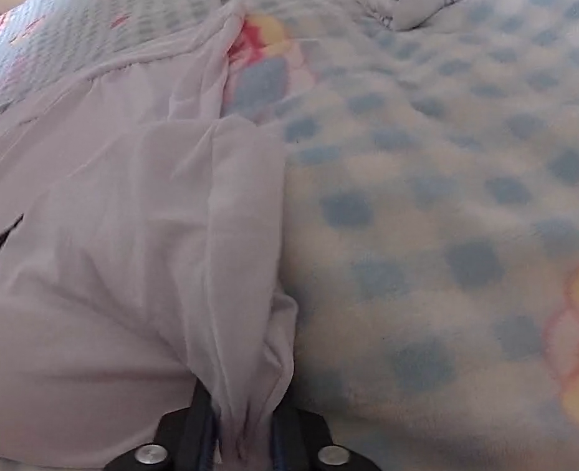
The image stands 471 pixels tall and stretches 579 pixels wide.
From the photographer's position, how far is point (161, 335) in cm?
10.5

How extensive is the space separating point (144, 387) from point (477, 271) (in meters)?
0.106

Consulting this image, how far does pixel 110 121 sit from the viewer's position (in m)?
0.236

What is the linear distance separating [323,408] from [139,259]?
0.071 metres

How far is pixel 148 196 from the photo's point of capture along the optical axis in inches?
4.91

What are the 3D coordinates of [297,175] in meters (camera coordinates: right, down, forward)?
(0.003, -0.022, 0.141)

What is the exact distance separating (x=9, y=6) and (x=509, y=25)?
2503 millimetres

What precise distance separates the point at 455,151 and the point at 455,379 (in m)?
0.083

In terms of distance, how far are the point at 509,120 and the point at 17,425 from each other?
0.229 metres

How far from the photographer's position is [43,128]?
0.264m

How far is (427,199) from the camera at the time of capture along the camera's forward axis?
0.401ft

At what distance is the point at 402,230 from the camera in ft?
0.387

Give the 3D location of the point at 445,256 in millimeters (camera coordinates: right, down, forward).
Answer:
(47, 5, 109)

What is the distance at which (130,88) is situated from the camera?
0.860ft

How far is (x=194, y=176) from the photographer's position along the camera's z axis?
0.129 meters

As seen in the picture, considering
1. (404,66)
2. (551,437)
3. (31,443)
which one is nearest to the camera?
(551,437)

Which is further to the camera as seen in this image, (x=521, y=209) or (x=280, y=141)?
(x=280, y=141)

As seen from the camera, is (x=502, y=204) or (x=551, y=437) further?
(x=502, y=204)

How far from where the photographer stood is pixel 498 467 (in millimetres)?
76

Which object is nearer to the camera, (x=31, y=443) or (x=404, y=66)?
(x=31, y=443)

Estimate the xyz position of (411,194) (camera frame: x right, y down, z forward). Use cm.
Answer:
(4.1, -1.4, 12.5)

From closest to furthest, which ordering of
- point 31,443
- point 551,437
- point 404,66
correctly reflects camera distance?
1. point 551,437
2. point 31,443
3. point 404,66

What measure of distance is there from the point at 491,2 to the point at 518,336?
0.212 meters
